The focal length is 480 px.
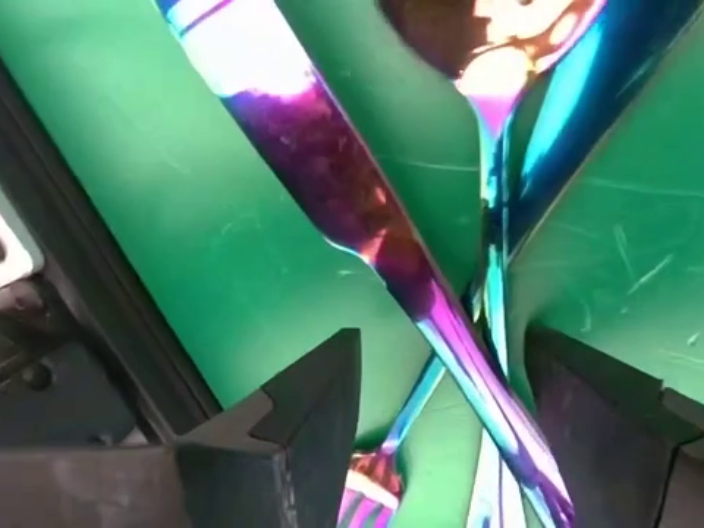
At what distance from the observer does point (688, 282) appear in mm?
88

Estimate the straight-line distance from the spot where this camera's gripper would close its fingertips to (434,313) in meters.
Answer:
0.009

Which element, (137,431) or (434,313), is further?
(137,431)

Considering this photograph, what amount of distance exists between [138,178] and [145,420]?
2.87 inches

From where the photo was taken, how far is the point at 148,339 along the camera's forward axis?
0.510ft

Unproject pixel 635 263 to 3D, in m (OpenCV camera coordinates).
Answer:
(0.058, 0.000, 0.091)

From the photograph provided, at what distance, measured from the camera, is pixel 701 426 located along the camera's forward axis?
58mm

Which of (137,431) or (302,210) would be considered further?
(137,431)

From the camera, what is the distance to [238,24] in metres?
0.092

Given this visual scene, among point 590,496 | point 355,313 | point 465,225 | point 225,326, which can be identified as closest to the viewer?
point 590,496

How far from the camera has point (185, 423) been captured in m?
0.156

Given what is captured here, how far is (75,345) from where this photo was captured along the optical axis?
12.3 cm

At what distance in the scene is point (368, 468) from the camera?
0.466ft

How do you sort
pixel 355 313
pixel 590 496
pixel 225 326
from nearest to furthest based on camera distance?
pixel 590 496 < pixel 355 313 < pixel 225 326

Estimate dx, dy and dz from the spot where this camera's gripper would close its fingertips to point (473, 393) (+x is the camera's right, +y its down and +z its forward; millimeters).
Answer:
(8, 12, 6)

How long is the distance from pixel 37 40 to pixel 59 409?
0.300ft

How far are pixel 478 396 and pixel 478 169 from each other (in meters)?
0.055

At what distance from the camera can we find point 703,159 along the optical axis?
0.079 meters

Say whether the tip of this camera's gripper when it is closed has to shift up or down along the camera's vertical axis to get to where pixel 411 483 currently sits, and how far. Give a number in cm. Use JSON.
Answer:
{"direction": "down", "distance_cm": 4.8}

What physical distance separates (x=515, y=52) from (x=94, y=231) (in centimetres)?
12.5

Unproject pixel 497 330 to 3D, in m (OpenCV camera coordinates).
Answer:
(0.034, 0.015, 0.107)

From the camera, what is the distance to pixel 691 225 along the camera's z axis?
0.084 metres

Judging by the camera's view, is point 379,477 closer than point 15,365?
No

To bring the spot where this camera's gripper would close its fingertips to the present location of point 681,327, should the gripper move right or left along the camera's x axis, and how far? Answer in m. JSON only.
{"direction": "right", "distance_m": 0.047}

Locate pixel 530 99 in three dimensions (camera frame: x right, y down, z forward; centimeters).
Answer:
(3.3, -3.1, 8.5)

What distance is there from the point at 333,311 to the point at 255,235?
2.8 centimetres
